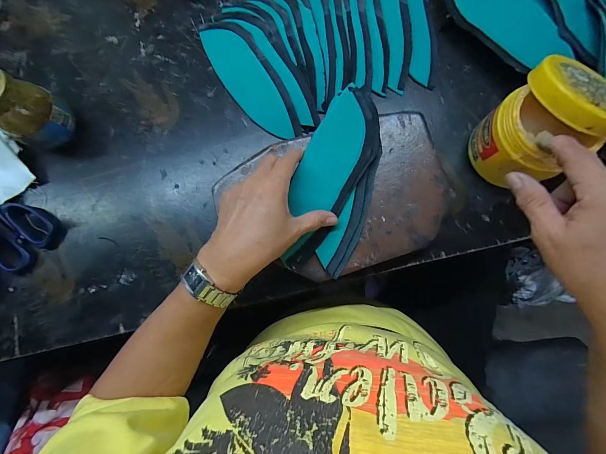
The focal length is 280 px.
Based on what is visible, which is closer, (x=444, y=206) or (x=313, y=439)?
(x=313, y=439)

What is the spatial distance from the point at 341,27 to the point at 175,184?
30.4 centimetres

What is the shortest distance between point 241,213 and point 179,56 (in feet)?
0.95

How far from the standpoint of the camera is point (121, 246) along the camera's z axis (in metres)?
0.36

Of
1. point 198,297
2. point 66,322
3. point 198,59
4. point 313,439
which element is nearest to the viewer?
point 313,439

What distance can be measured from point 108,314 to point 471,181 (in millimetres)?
475

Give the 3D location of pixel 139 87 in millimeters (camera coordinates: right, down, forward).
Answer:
(-228, -194, 394)

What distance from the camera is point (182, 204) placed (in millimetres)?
366

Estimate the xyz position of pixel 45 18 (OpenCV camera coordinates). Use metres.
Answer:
(-0.375, -0.305, 0.413)

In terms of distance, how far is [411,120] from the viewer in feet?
1.15

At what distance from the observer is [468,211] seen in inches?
13.60

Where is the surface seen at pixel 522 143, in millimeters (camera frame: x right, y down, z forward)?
(210, -80, 272)

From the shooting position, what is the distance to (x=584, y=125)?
0.25 metres

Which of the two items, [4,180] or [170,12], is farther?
[170,12]

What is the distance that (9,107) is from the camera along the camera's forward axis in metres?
0.31

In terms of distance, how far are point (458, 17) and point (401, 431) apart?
455 millimetres

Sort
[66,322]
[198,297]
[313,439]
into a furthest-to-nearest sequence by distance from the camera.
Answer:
[66,322] > [198,297] > [313,439]

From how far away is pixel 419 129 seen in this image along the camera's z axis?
34.8cm

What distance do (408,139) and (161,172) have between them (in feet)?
1.05

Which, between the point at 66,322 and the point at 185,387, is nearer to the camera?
the point at 185,387

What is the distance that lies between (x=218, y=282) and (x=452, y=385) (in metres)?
0.21

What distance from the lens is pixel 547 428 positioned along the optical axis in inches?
18.83

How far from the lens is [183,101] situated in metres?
0.39
